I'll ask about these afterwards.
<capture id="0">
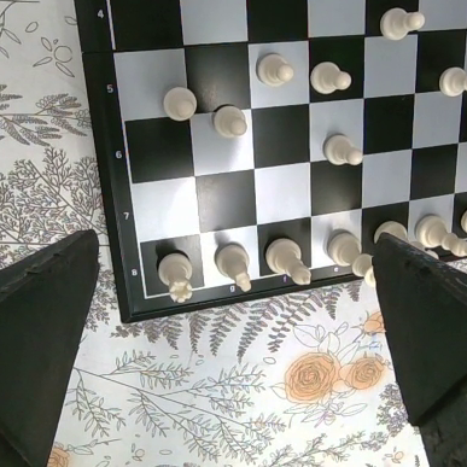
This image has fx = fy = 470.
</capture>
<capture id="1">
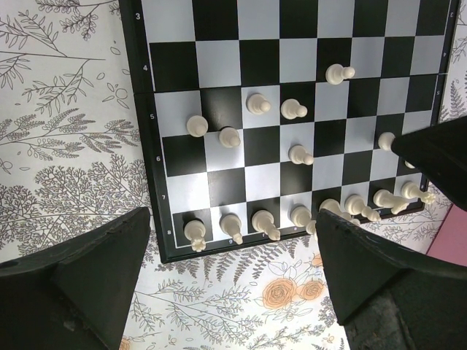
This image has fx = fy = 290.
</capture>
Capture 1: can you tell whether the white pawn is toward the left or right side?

Right

